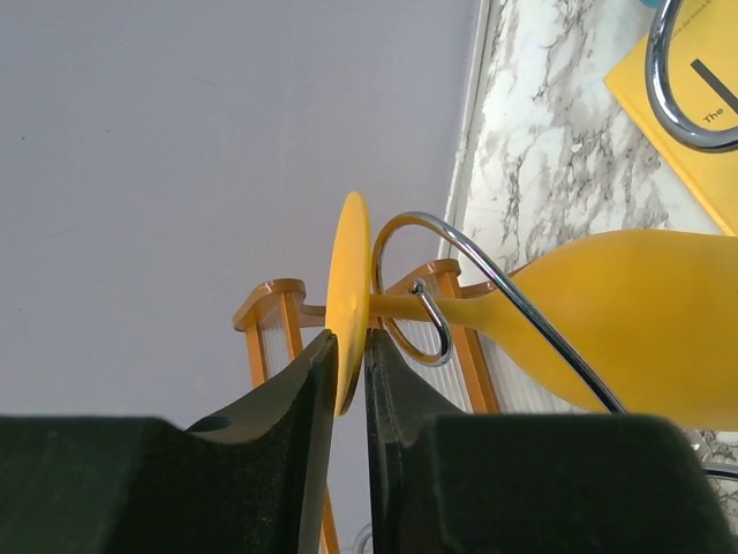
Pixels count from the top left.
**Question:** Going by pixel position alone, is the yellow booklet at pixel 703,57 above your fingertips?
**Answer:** Yes.

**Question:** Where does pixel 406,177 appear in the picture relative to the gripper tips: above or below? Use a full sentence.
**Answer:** Pixel 406,177 appears above the gripper tips in the picture.

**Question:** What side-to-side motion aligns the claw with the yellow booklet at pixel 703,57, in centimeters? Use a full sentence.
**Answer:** I need to move sideways to line up with the yellow booklet at pixel 703,57, and the move is 26.9 cm to the right.

